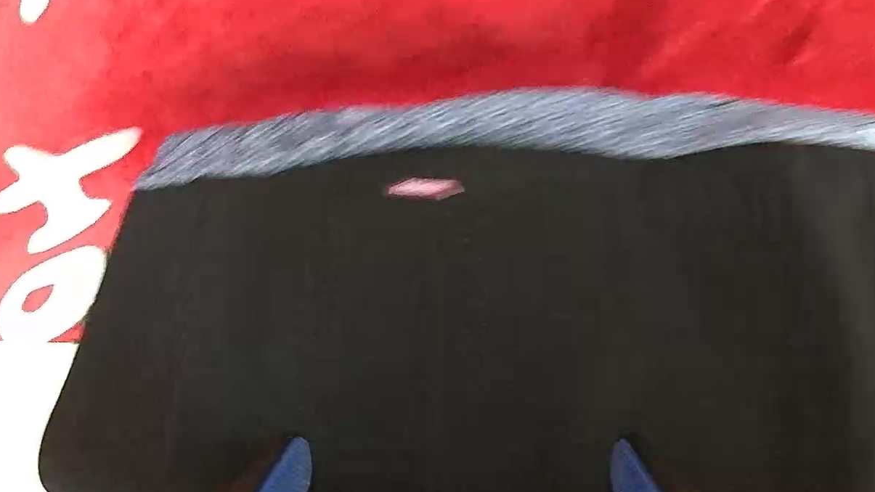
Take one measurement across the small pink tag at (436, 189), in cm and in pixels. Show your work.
Actual size ~ 2.8 cm
Endpoints: (387, 188), (463, 190)
Size in the image = sqrt((463 - 387)**2 + (190 - 188)**2) = 76 px
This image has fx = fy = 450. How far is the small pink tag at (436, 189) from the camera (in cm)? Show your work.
Depth = focal length * actual size / size in the image = 450 * 2.8 / 76 = 16.6 cm
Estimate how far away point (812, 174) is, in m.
0.14
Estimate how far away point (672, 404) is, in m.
0.13
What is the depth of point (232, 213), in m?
0.16
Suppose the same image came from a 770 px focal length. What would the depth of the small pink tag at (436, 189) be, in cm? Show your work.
Depth = focal length * actual size / size in the image = 770 * 2.8 / 76 = 28.4 cm
